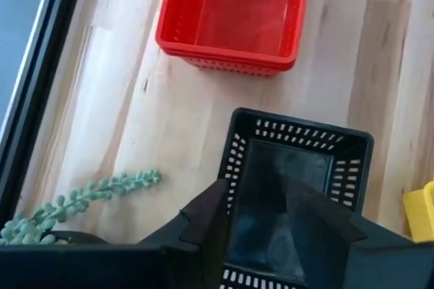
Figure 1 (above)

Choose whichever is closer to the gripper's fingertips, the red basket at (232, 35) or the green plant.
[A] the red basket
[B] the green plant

A

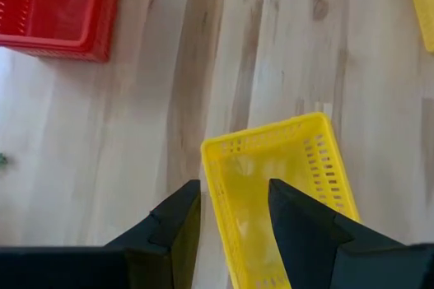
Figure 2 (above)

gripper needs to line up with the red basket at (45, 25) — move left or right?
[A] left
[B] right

A

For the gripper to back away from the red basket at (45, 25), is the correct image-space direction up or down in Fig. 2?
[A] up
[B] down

B

